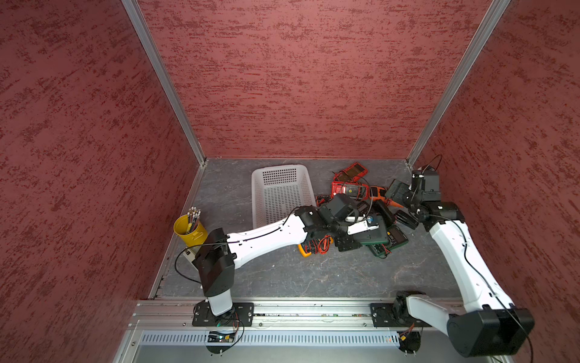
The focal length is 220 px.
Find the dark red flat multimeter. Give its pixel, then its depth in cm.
(352, 173), 113.2 cm
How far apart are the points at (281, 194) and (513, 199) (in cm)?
84.9
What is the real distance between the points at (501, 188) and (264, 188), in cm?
92.0
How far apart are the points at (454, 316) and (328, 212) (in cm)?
34.3
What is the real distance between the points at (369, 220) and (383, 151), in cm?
72.6
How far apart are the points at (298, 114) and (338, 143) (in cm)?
28.0
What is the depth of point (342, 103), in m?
0.998
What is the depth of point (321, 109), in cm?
102.2
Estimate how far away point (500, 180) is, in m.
0.728
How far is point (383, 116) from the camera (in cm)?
106.1
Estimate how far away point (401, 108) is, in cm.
102.4
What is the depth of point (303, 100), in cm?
98.6
